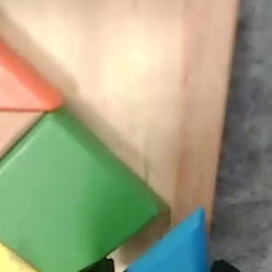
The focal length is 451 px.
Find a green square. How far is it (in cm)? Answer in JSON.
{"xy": [60, 199], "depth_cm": 11.1}
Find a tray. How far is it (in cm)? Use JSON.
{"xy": [211, 93], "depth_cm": 10.1}
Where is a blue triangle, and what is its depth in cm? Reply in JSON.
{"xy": [171, 265], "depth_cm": 11.1}
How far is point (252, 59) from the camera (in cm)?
10.6
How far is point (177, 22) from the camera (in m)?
0.097
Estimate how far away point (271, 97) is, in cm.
11.0
